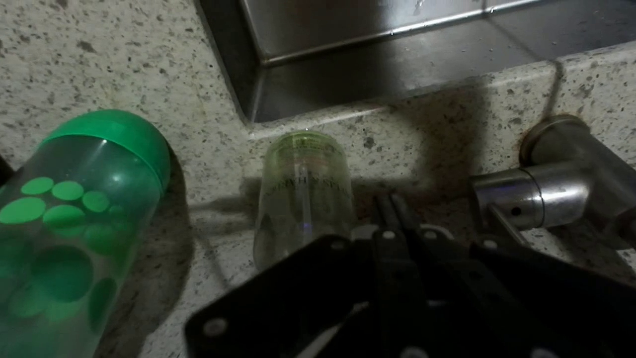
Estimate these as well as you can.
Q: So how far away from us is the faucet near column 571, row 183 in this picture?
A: 0.262 m or so.
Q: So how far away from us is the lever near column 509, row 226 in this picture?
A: 0.251 m or so.
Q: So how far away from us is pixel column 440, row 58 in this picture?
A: 0.348 m or so.
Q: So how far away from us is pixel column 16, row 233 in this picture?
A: 0.173 m or so.
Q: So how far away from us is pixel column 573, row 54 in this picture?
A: 0.300 m or so.
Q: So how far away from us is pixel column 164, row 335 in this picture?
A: 0.311 m or so.
